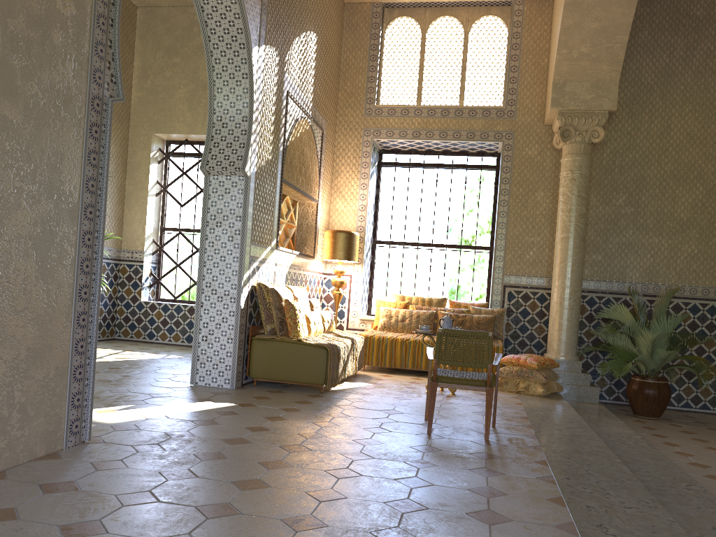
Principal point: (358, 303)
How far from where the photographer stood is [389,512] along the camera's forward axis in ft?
14.3

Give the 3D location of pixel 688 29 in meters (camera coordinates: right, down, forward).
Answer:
(6.66, -5.51, 12.48)

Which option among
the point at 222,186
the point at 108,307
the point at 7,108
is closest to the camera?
the point at 7,108

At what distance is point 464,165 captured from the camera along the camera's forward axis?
561 inches

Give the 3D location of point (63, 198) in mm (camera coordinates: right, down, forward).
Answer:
(-2422, -864, 5099)

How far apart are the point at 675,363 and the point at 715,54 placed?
6.24m

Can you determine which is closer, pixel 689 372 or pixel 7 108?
pixel 7 108

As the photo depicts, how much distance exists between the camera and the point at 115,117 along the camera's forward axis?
46.8ft

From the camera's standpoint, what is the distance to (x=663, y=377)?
1149 cm

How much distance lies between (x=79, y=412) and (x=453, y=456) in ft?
11.5

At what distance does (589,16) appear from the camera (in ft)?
36.0

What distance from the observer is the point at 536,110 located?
13.0 m

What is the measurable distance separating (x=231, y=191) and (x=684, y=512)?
6.86 m

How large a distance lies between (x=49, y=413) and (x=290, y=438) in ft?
7.42

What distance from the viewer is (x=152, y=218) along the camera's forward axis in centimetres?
1501

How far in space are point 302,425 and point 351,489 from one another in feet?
7.26

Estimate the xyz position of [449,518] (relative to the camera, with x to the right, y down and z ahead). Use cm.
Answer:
(64, 151, 433)

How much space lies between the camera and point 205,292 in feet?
29.9

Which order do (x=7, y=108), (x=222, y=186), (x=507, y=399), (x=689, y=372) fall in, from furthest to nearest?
(x=689, y=372)
(x=507, y=399)
(x=222, y=186)
(x=7, y=108)

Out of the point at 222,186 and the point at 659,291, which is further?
the point at 659,291

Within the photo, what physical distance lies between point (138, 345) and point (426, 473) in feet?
34.1

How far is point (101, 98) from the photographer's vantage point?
547cm

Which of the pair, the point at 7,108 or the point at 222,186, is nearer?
the point at 7,108
